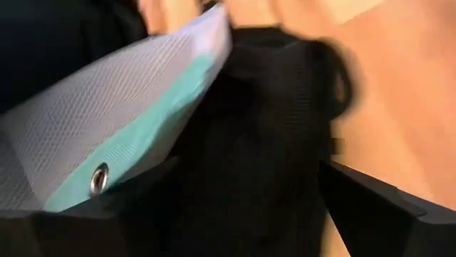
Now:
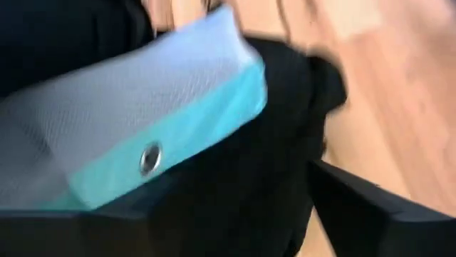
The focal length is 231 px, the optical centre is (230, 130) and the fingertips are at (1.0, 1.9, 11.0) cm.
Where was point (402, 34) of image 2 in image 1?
[413, 7]
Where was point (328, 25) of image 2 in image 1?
[325, 9]
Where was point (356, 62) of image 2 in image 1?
[360, 45]
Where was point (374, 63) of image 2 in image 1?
[381, 44]
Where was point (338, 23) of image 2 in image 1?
[336, 7]
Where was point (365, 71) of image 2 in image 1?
[371, 54]
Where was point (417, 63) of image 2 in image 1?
[435, 38]
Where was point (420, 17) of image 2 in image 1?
out of view
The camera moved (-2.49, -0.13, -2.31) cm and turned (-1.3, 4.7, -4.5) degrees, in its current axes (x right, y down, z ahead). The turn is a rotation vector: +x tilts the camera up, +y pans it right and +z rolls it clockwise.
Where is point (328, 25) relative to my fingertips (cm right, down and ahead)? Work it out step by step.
Match in image 1: (325, 9)
Lens distortion: small
With the camera's turn undone = (325, 9) rotated by (1.3, -4.7, 4.5) degrees = (314, 13)
Shift in x = 314 - 328 = -14 px
Pixels from centre = 314 - 230 = 84 px
Depth = (focal length * move right - pixels from centre * move ahead) / shift = (231 * (-2.49) - 84 * (-2.31)) / (-14) = (-575.19 - (-194.04)) / (-14) = -381.15 / (-14) = 27.2 cm
Right of the camera: about 11.7 cm
Down from the camera: about -12.5 cm
From the fingertips = (right, down, depth) - fingertips = (11.7, -12.5, 27.2) - (1.0, 1.9, 11.0) = (10.7, -14.4, 16.2) cm
Would the fingertips close on that exact spot? no
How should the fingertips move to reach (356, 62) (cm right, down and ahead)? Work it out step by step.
Match in image 1: (360, 45)
Lens distortion: small
With the camera's turn undone = (360, 45) rotated by (1.3, -4.7, 4.5) degrees = (343, 52)
Shift in x = 343 - 356 = -13 px
Pixels from centre = 343 - 230 = 113 px
Depth = (focal length * move right - pixels from centre * move ahead) / shift = (231 * (-2.49) - 113 * (-2.31)) / (-13) = (-575.19 - (-261.03)) / (-13) = -314.16 / (-13) = 24.2 cm
Right of the camera: about 13.4 cm
Down from the camera: about -7.2 cm
From the fingertips = (right, down, depth) - fingertips = (13.4, -7.2, 24.2) - (1.0, 1.9, 11.0) = (12.4, -9.1, 13.2) cm
Would the fingertips close on that exact spot? no
